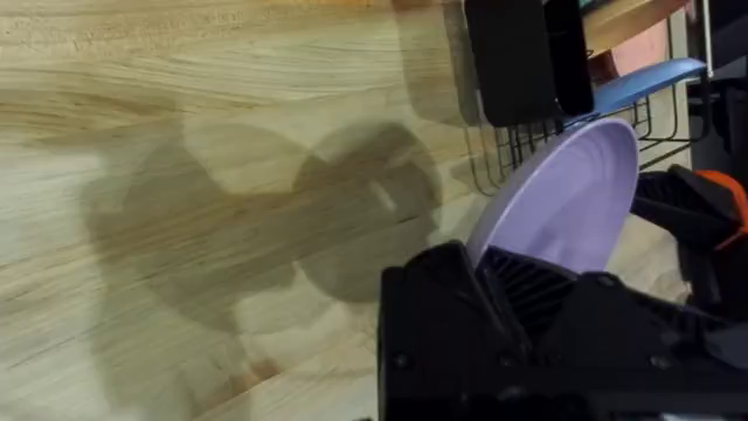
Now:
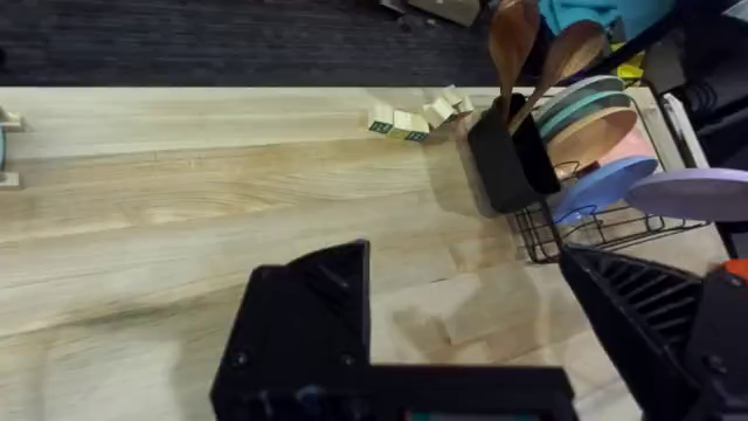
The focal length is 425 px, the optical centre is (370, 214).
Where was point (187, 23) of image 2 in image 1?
out of view
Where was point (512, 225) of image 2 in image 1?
[499, 134]
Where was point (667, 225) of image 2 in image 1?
[652, 128]
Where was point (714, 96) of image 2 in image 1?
out of view
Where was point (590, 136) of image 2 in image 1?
[623, 18]
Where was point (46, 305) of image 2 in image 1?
out of view
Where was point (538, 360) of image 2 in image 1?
hidden
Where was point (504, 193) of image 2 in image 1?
[511, 103]
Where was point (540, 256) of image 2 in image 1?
hidden
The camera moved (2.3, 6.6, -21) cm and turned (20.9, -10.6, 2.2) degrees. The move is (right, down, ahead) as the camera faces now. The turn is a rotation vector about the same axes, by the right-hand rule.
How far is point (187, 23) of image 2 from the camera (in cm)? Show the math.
Match in image 1: out of view, so can't triangulate
Depth ≈ 154.3 cm
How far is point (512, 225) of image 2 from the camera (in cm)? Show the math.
Match in image 1: (499, 134)
Lens distortion: small
With the camera's turn undone = (499, 134) rotated by (-20.9, 10.6, -2.2) degrees = (591, 284)
Shift in x = 591 − 512 = 79 px
Pixels from centre = 591 − 370 = 221 px
Depth = (focal length × move right − pixels from centre × move ahead) ÷ shift = (425 × 2.3 − 221 × (-21)) ÷ 79 = (977.5 − (-4641)) ÷ 79 = 5618.5 ÷ 79 = 71.1 cm
